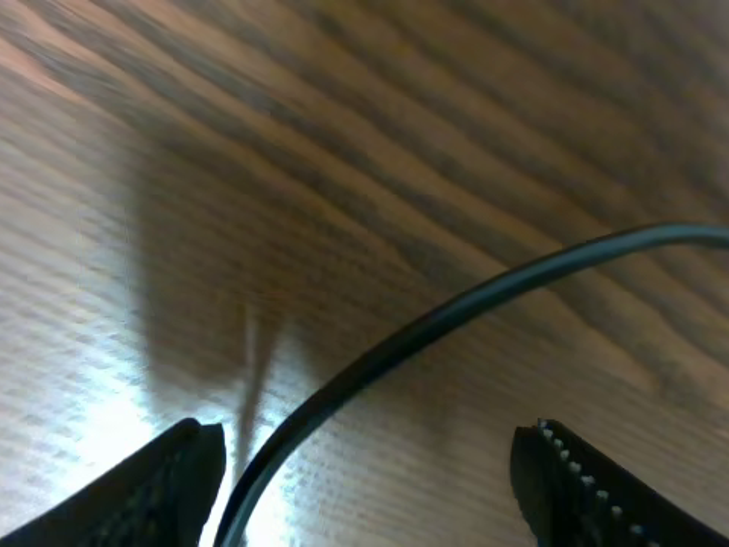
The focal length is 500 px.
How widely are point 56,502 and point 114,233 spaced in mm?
64

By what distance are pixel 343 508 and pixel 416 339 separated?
0.156 ft

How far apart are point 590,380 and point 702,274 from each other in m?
0.040

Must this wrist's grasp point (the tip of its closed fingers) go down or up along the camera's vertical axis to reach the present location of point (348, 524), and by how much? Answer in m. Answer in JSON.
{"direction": "down", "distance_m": 0.030}

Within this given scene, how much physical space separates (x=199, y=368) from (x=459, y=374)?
0.201 ft

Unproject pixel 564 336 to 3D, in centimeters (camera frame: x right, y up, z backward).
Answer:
(5.0, -1.6, -12.3)

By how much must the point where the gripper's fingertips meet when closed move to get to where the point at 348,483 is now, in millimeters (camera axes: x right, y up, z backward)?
(-4, -19, -27)

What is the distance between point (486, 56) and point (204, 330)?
0.086 meters

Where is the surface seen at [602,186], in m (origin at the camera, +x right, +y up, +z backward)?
(0.057, 0.021, -0.117)

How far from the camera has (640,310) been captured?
125 mm

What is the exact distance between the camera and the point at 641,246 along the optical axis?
0.121m

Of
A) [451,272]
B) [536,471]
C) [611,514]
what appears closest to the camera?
[611,514]

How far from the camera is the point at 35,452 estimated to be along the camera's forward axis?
4.29 inches

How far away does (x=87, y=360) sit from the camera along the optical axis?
0.107 meters

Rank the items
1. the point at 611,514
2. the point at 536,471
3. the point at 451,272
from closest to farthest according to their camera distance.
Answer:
the point at 611,514 → the point at 536,471 → the point at 451,272

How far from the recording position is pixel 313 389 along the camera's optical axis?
0.116 meters

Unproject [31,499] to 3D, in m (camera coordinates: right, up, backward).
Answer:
(-0.075, -0.051, -0.111)

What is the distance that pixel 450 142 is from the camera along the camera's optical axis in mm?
109

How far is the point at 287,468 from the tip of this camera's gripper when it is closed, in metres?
0.033

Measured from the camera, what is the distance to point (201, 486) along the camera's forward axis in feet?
0.308

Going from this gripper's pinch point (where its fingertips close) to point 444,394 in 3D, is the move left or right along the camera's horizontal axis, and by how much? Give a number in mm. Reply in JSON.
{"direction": "right", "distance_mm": 19}

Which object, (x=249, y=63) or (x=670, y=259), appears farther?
(x=670, y=259)

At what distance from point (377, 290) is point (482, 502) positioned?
65 millimetres

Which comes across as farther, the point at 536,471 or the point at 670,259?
the point at 670,259

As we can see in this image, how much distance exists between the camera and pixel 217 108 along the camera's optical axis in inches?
3.97

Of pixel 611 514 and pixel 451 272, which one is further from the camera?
pixel 451 272

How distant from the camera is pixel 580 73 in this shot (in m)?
0.111
